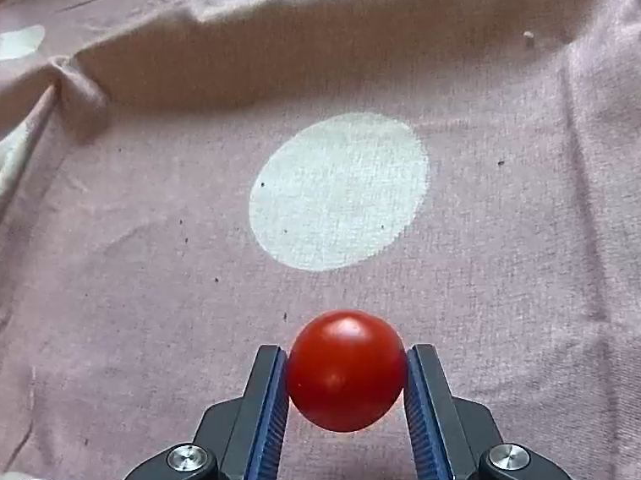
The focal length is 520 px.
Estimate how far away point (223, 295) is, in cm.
17.8
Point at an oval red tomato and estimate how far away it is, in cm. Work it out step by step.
Position in the image: (347, 362)
Endpoints: (346, 310), (346, 431)
Size in pixels = 431 − 310 = 121 px
True size ≈ 2.7 cm
Depth = focal length × true size ÷ size in pixels = 520 × 2.7 ÷ 121 = 11.6 cm
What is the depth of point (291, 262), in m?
0.178
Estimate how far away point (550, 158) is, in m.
0.161
